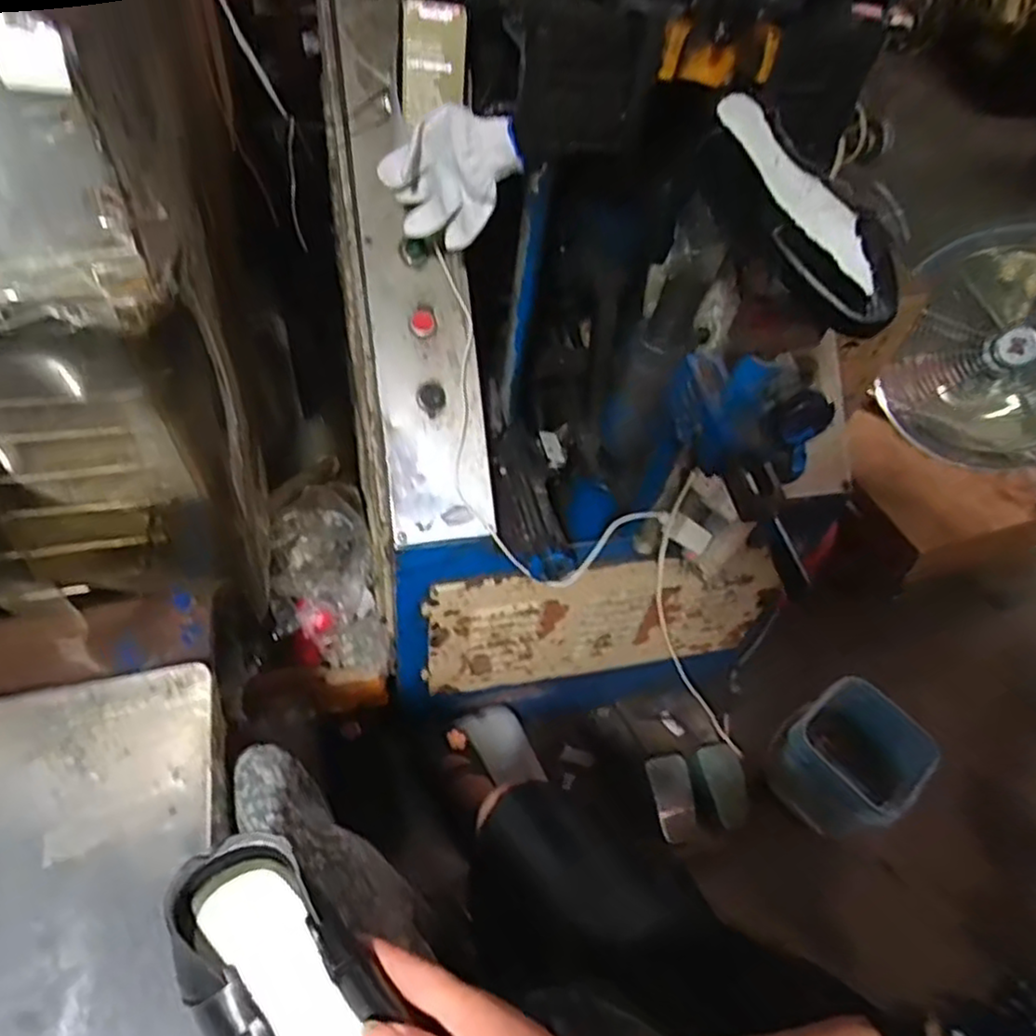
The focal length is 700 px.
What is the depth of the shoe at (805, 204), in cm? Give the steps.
Edges: (715, 118), (899, 303)
Physical span across the view ≈ 21.3 cm
Span in pixels = √((899 − 715)² + (303 − 118)²) = 261 px
Depth = focal length × physical span ÷ span in pixels = 700 × 21.3 ÷ 261 = 57.1 cm
